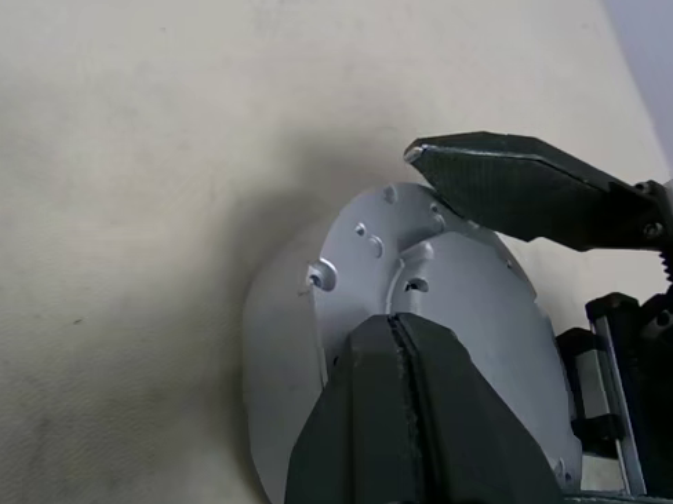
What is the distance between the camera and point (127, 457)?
102 mm

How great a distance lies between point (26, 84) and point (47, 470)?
82mm

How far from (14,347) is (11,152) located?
1.64 inches

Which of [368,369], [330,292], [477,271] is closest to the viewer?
[368,369]

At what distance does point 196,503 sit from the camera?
0.349 feet

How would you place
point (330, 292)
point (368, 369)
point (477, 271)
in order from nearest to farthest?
point (368, 369) < point (330, 292) < point (477, 271)

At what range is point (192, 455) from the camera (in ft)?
0.36

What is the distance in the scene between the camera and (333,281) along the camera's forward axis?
0.10m

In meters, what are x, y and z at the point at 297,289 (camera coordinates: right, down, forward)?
(-0.007, 0.007, 0.101)

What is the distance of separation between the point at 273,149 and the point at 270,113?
1.3cm

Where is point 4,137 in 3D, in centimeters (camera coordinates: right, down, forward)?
(-6.9, -2.4, 11.2)

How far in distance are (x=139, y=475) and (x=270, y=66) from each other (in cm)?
12.6

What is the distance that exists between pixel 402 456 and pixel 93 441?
68mm

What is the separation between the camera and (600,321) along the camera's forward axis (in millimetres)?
152

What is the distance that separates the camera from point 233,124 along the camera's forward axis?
0.15 m

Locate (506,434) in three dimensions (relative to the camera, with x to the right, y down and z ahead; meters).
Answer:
(0.020, 0.022, 0.063)

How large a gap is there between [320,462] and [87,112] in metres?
0.10

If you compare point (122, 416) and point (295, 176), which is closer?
point (122, 416)

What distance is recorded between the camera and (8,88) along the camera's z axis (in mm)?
117

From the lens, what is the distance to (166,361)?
0.375 ft

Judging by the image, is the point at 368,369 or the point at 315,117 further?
the point at 315,117

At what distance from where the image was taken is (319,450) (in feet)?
0.21

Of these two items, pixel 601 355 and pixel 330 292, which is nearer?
pixel 330 292
